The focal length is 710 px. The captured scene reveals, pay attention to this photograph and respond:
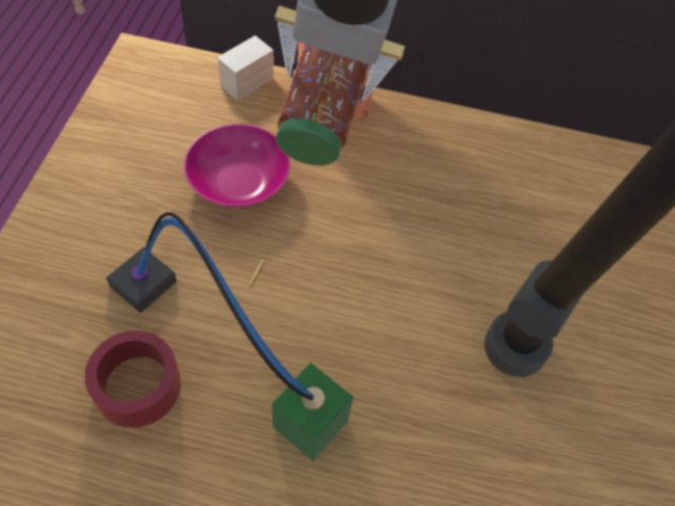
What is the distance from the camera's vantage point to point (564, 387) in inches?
35.19

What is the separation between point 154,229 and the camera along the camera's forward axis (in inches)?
32.49

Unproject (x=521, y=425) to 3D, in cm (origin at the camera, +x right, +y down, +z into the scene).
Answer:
(22.3, 20.9, 86.3)

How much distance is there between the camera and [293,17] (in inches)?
27.45

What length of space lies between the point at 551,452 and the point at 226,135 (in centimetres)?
61.9

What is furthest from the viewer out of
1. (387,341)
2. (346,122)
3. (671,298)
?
(671,298)

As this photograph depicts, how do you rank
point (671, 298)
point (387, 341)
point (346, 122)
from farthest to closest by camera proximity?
point (671, 298), point (387, 341), point (346, 122)

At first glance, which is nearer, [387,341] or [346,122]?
[346,122]

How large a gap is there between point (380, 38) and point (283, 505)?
509mm

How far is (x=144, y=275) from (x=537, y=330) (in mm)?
485

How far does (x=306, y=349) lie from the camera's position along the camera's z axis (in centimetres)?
89.8

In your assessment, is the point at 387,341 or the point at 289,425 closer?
the point at 289,425

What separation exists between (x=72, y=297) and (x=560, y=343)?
0.635m

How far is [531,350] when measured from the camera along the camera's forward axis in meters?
0.869

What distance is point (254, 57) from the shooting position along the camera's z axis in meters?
1.092

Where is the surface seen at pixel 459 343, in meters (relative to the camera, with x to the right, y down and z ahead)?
(0.157, 0.117, 0.917)

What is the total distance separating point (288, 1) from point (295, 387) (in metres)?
0.888

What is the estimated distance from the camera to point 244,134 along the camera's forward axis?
3.443 ft

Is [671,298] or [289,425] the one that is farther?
[671,298]

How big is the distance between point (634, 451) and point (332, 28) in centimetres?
60.7

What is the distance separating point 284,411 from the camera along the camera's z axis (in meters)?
0.768

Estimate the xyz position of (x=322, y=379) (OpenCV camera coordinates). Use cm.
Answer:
(-1.6, 14.1, 79.0)

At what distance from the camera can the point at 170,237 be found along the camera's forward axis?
97.6 centimetres
